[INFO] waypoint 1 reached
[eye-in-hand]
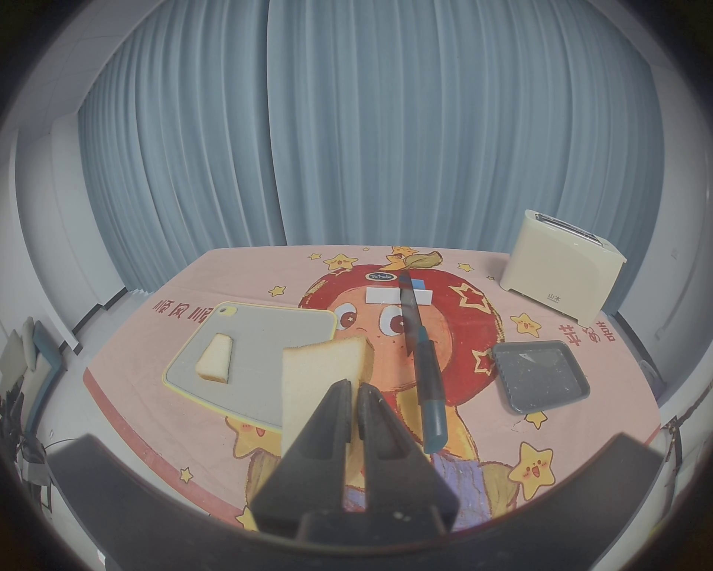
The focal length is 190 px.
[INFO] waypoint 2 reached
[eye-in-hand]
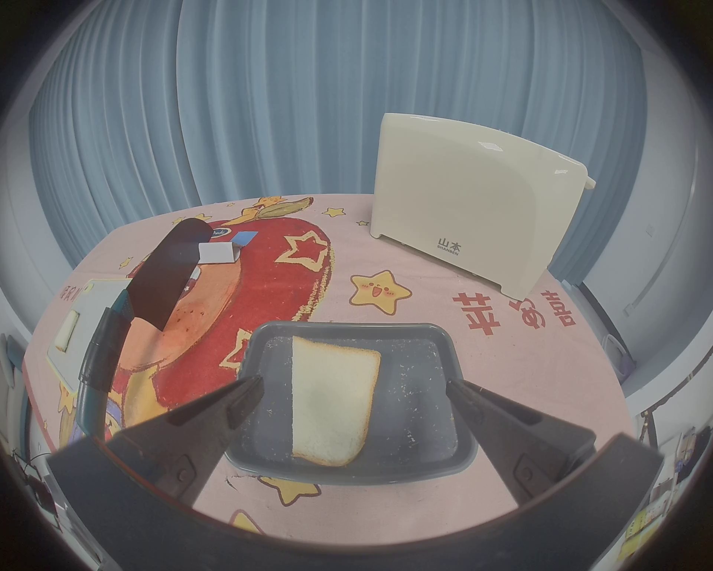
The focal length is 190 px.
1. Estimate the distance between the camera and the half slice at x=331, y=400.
Around 4.2 in.
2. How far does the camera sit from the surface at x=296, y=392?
Around 4.4 in.
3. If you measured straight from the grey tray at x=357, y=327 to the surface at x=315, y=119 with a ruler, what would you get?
Around 34.4 in.
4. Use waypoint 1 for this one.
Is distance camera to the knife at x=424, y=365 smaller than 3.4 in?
Nope.
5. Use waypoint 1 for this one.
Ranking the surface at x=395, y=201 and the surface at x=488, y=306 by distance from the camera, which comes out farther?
The surface at x=395, y=201.
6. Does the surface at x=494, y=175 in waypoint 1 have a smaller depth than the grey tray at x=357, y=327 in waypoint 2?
Nope.
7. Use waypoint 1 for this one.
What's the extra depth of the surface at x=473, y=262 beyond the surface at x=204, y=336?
Around 6.9 in.
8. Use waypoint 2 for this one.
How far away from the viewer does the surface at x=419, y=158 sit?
Around 6.6 in.
